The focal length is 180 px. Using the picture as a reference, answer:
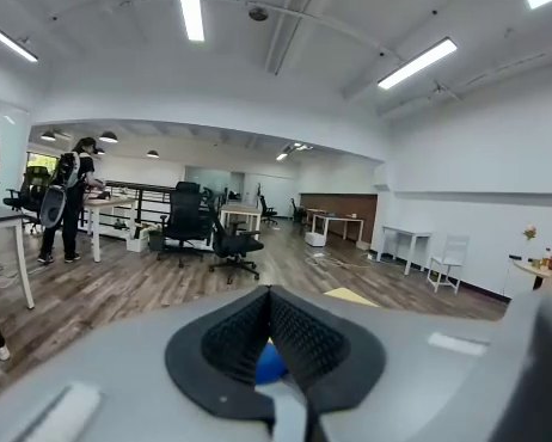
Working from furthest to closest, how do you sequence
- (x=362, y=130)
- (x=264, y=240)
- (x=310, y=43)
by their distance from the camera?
(x=264, y=240) > (x=362, y=130) > (x=310, y=43)

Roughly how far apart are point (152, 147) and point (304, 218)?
5716 millimetres

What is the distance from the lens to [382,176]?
12.424 feet

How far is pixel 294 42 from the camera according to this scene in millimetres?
1956

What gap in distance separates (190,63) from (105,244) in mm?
3588

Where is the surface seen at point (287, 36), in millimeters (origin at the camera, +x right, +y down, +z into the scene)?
(201, -2800, 1917)

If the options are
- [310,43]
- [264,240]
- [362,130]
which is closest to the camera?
[310,43]

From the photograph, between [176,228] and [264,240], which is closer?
[176,228]

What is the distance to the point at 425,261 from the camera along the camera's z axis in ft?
9.815

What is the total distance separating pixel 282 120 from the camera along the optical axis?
118.54 inches

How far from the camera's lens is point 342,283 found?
247.3 cm

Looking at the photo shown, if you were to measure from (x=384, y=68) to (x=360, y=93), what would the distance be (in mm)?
693

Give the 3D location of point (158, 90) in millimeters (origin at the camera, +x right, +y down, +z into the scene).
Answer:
(-2142, -2318, 2371)

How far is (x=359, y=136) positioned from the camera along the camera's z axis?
11.296ft

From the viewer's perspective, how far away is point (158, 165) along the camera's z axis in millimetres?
5127

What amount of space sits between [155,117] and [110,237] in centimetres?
238.6

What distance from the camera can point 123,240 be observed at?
269.7cm

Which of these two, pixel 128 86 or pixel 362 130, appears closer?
pixel 128 86

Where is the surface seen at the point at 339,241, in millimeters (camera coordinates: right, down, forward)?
(1845, 627, 5091)

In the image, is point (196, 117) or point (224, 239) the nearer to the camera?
point (224, 239)

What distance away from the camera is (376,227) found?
13.458ft

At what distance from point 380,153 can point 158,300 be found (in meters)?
4.731

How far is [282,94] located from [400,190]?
127.24 inches
